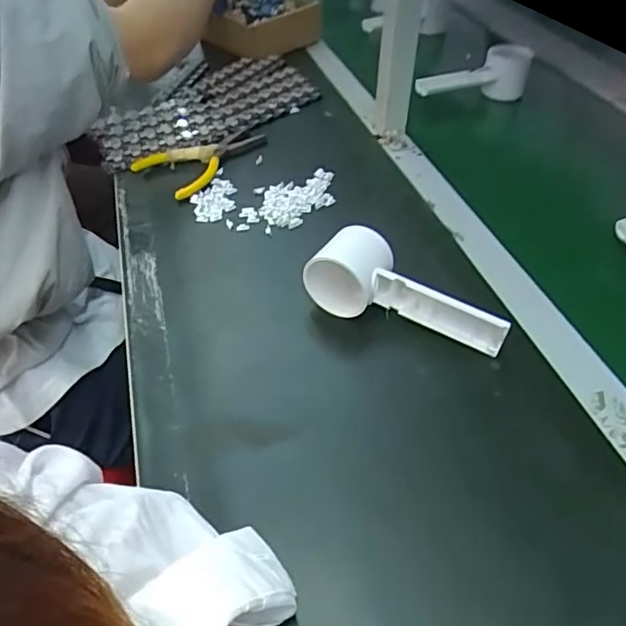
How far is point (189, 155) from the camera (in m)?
0.604
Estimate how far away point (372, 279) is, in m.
0.411
